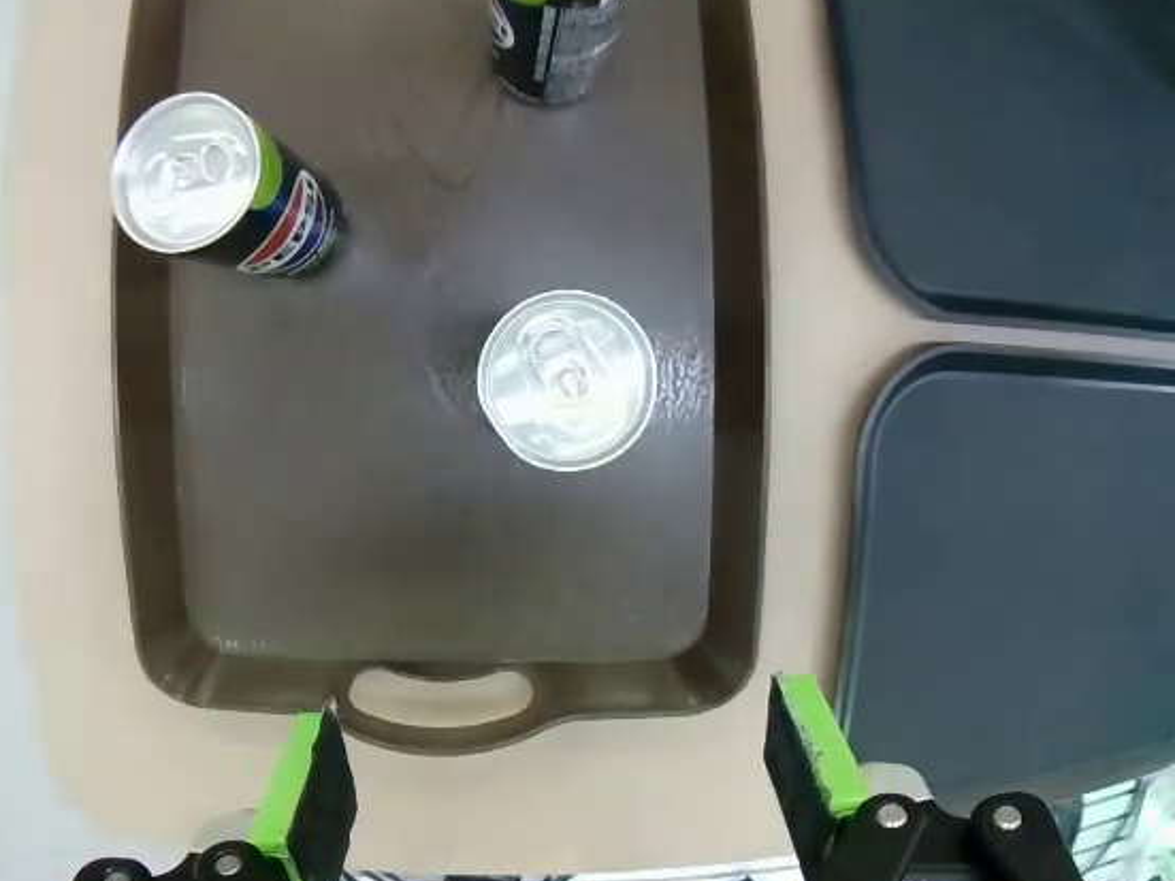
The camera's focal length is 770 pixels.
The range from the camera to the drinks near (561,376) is 0.215 metres.
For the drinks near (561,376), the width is 0.052 metres.
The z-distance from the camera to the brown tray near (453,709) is 0.352 metres.
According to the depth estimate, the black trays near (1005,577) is 0.351 metres from the camera.
